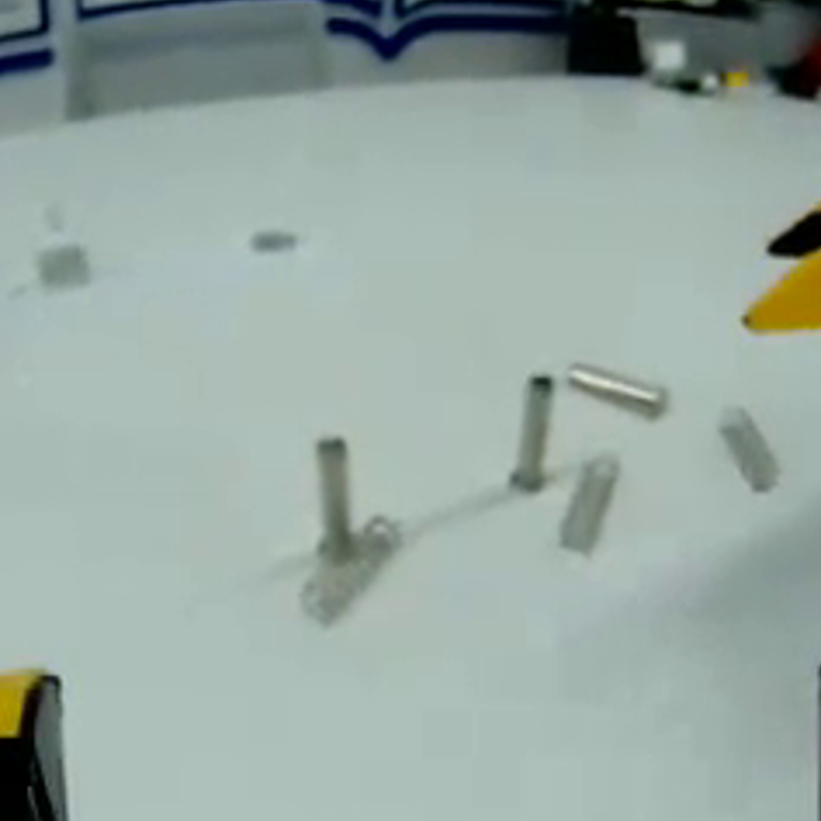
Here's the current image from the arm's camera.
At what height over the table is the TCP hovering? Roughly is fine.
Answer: 12 cm.
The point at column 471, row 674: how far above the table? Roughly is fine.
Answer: 0 cm.
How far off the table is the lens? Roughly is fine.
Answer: 23 cm.
